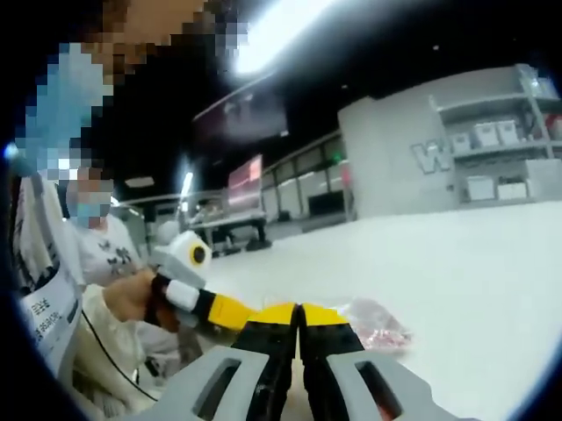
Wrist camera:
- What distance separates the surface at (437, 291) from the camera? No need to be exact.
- 17 centimeters, roughly.
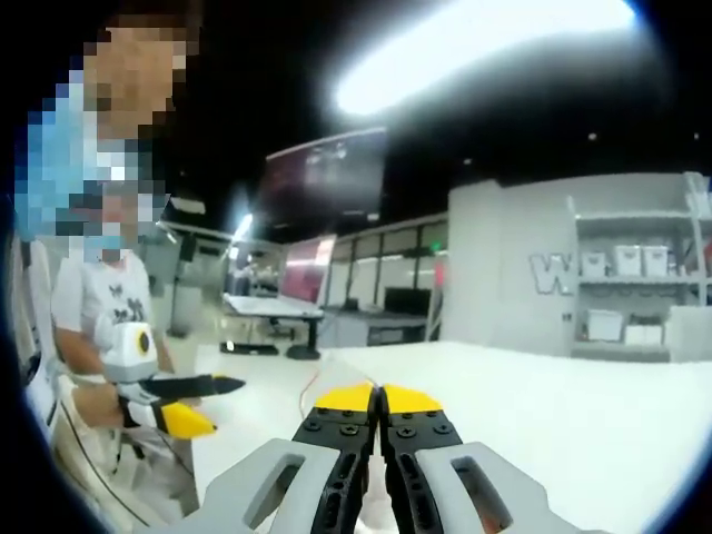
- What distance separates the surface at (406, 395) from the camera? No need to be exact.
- 10 centimeters, roughly.
